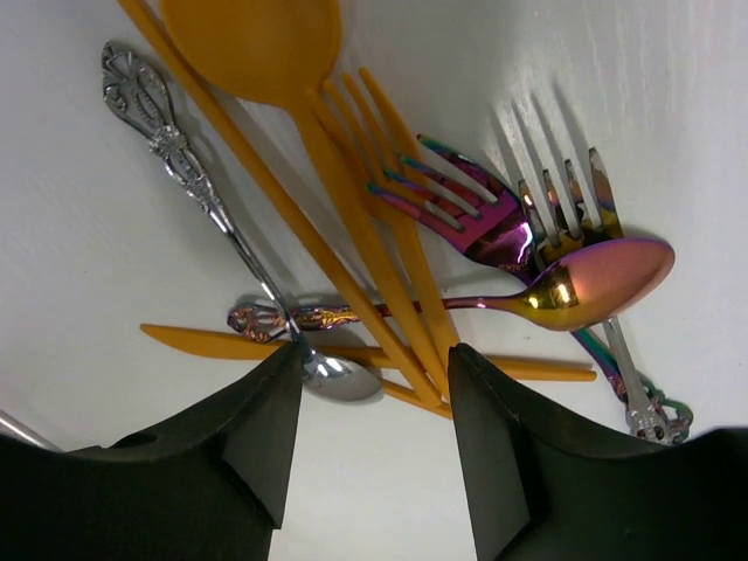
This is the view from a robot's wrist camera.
> From the camera's view, would pushing the iridescent pink spoon at (602, 275) on its right side make it slide toward the silver metal spoon at (187, 175)?
yes
> Cutting the photo along a vertical line between the purple fork at (468, 222) and the orange spoon at (251, 47), which half, left or right, would the orange spoon at (251, 47) end up in?
left
> Hand placement for shoving the silver metal spoon at (187, 175) toward the gripper: left or right side of it, from the camera's view?
left
> In pixel coordinates where y counts downward from the top row, which of the orange fork at (386, 140) or the iridescent pink spoon at (602, 275) has the smaller y value?
the orange fork
> Seen from the camera, is the motion right or left when the hand shifts sideways from where the orange fork at (386, 140) is to where the iridescent pink spoon at (602, 275) is?
right
> Which should a helper touch first if told to work through the objects from left to right in this photo, the purple fork at (468, 222) or the orange spoon at (251, 47)?
the orange spoon
